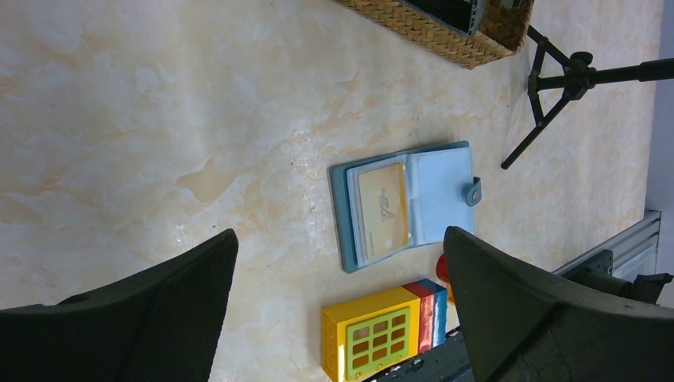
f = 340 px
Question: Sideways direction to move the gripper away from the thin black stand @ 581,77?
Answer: left

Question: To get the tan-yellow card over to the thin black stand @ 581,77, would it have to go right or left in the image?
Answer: right

